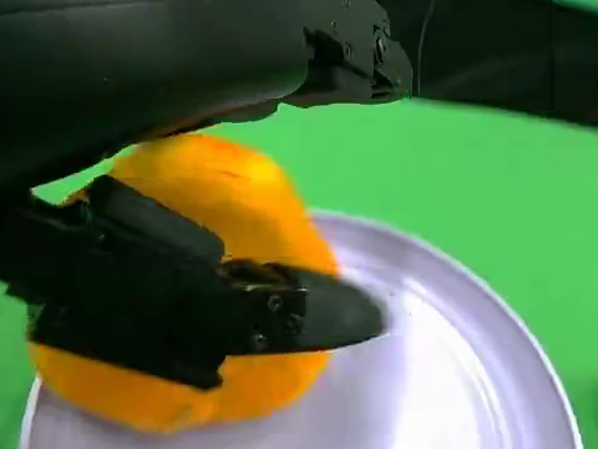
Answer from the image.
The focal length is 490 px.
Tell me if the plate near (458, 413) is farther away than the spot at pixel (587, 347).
No
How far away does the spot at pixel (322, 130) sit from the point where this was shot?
Estimated at 15.2 inches.
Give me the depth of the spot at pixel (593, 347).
The spot at pixel (593, 347) sits about 9.5 inches away.
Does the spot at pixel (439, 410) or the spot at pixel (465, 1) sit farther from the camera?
The spot at pixel (465, 1) is farther.
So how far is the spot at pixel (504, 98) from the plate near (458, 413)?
Straight line: 30.5 inches.
